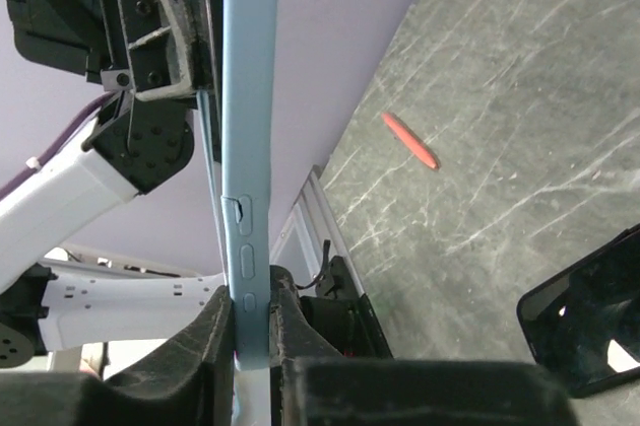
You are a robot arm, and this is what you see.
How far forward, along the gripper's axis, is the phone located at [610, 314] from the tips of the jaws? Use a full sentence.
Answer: The approach depth from the fingertips to the phone located at [610, 314] is about 0.056 m.
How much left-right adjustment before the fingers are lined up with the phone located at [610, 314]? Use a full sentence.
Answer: With respect to the gripper tips, the lateral displacement of the phone located at [610, 314] is 0.209 m right.
